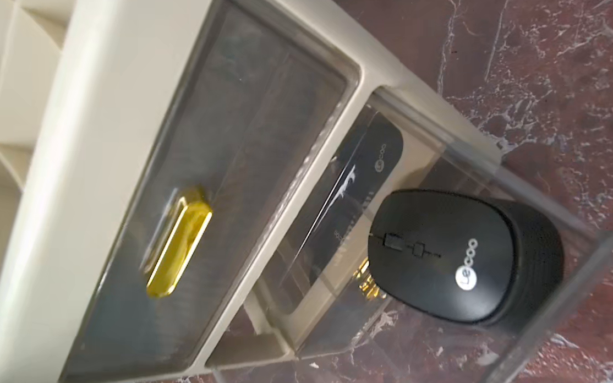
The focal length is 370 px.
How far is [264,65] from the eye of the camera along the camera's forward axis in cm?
13.8

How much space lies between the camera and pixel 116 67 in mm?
113

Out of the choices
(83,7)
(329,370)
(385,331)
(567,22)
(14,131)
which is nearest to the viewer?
(83,7)

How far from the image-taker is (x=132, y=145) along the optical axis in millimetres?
129

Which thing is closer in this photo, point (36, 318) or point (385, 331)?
point (36, 318)

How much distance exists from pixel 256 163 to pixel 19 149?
0.332ft

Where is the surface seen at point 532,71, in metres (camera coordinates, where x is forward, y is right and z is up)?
(0.267, 0.165, 0.081)

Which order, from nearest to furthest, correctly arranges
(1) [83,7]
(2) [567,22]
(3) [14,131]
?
(1) [83,7] < (3) [14,131] < (2) [567,22]

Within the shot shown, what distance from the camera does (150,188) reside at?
142mm

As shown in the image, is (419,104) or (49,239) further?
(419,104)

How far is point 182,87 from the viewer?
0.13 meters

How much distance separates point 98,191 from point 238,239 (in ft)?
0.20

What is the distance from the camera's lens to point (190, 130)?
0.447ft

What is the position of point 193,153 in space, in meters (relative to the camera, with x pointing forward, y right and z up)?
(0.142, -0.040, 0.012)

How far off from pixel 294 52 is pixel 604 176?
8.22 inches

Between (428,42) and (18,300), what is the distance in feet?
1.10

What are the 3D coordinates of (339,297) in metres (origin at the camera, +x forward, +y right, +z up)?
(0.255, 0.023, -0.071)

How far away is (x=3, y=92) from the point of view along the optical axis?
0.16 m

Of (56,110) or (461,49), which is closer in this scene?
(56,110)

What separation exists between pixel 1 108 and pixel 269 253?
121mm

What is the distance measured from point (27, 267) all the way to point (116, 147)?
0.06 metres

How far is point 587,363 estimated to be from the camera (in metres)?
0.20

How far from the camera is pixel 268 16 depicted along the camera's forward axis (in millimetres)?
130
